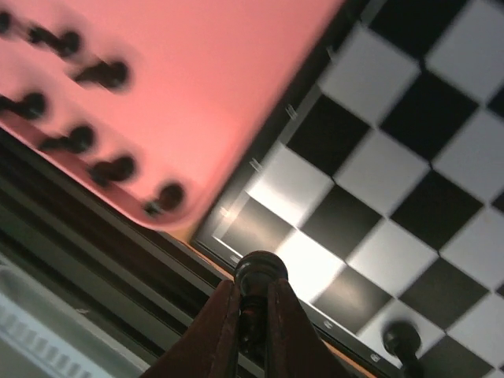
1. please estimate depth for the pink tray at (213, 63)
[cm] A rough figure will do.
Somewhere near 17 cm.
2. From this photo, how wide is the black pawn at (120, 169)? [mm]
About 12 mm, judging by the image.
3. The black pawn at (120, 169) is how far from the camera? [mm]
Somewhere near 180 mm.
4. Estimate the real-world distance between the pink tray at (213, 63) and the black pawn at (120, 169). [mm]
Roughly 81 mm.
